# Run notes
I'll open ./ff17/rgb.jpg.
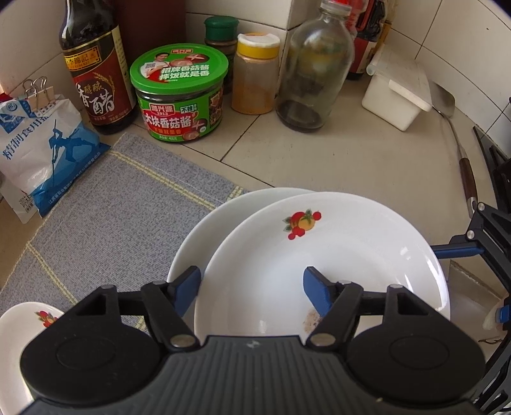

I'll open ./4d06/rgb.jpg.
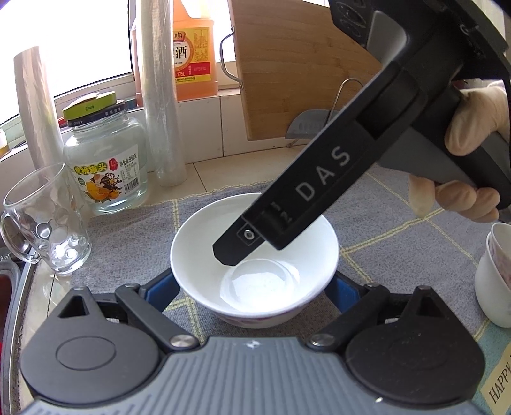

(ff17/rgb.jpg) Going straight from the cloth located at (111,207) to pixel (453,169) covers 493 mm.
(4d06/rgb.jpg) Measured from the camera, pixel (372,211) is 266 mm away.
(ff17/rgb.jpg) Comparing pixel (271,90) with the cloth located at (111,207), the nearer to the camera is the cloth located at (111,207).
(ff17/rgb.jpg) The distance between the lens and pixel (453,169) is 294 mm.
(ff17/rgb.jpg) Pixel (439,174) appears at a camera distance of 280 mm.
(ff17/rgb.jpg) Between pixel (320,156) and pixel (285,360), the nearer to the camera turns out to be pixel (285,360).
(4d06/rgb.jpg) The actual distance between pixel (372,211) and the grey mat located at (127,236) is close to 283 mm.
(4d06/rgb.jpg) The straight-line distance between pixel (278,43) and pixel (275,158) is 191 mm.
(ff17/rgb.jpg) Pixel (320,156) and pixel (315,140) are 26 mm apart.
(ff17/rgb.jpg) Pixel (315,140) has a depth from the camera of 269 mm.
